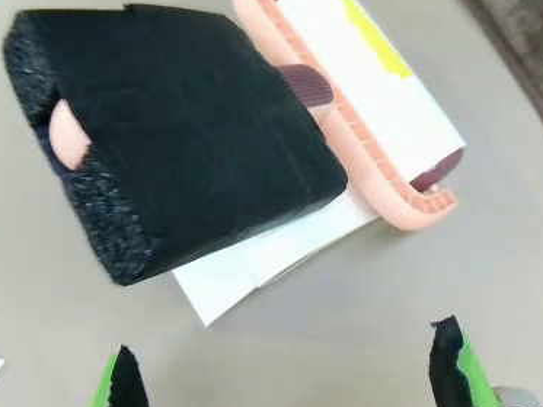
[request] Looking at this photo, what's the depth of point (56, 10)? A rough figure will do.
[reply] Its depth is about 13 centimetres.
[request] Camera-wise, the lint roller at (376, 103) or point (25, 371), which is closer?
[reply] Pretty sure it's the lint roller at (376, 103).
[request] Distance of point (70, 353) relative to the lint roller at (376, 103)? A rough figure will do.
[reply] It comes to 20 centimetres.
